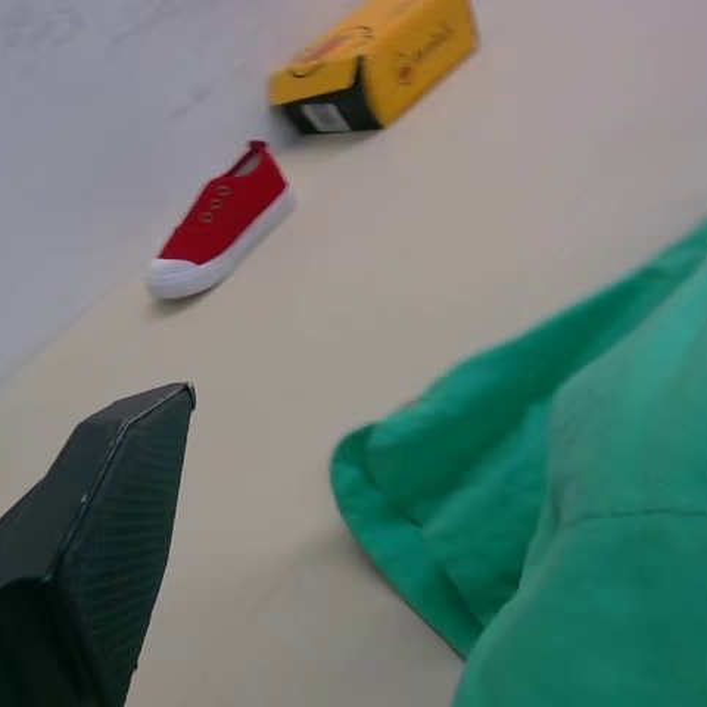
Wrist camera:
Input: Give a pixel on the red shoe, and its distance along the optical axis in m.
Output: (220, 224), 0.498 meters
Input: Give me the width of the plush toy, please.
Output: I'd need a view that shows the plush toy, and this one doesn't.
